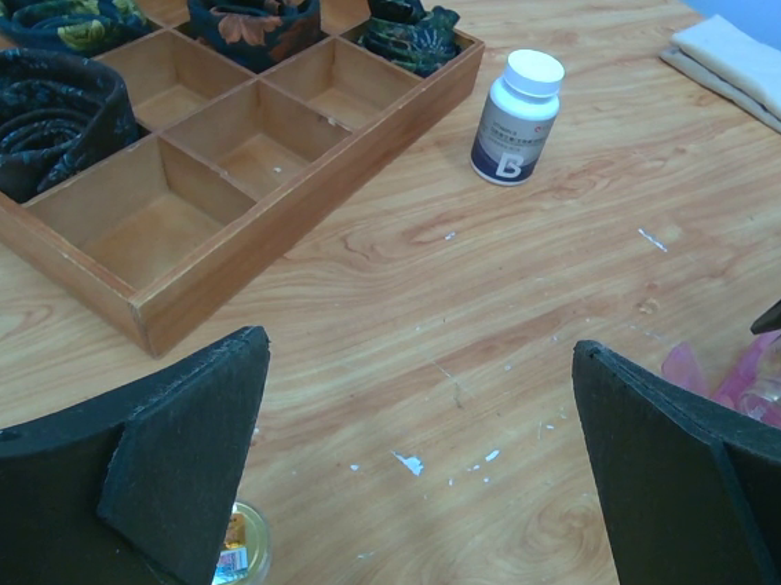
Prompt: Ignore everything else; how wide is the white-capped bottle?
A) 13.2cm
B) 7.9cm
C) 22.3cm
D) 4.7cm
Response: D

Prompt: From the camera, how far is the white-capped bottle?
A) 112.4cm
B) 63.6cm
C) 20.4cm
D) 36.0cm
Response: D

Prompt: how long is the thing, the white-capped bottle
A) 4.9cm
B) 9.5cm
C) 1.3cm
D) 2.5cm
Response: B

